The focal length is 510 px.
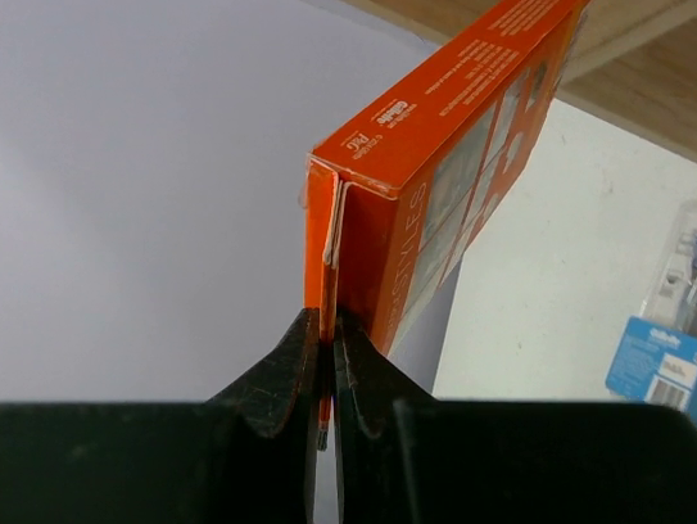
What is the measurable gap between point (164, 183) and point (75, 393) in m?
0.314

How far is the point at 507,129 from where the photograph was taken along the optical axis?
177 mm

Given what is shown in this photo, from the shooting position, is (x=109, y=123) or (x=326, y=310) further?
(x=109, y=123)

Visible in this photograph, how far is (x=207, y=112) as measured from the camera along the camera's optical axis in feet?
2.456

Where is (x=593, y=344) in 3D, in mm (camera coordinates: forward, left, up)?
(522, -249, -84)

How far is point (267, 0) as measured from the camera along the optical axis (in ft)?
2.596

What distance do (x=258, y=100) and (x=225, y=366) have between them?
1.338 feet

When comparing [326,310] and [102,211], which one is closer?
[326,310]

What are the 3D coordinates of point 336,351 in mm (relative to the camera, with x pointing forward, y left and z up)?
(110, 3, -19)

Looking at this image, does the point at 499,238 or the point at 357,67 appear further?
the point at 357,67

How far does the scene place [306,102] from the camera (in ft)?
2.631

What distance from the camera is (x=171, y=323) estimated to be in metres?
0.712

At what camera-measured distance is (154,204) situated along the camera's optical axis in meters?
0.714

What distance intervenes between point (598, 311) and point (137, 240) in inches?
23.18

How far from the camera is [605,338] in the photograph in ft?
1.683

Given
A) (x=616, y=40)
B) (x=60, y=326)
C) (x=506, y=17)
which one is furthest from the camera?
(x=60, y=326)

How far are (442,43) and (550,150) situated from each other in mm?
405

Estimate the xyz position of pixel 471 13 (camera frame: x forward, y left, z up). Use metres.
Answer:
(0.340, -0.083, 0.168)

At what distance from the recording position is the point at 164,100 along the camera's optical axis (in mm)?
729

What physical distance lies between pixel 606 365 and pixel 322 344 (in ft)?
1.521

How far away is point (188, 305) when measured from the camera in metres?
0.721

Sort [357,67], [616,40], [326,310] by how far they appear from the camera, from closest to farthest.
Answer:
[326,310] < [616,40] < [357,67]

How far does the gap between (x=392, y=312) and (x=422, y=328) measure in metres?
0.705
